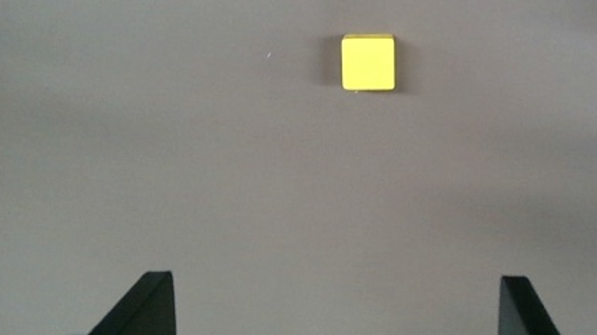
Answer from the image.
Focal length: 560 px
what's the in-plane offset to the block @ (370, 60) from the tool tip's line
Report lengths in centimetres. 0.6cm right, then 4.3cm up
Moving forward 68cm along where it's aimed, does the hand stay short of the block @ (370, 60)? No
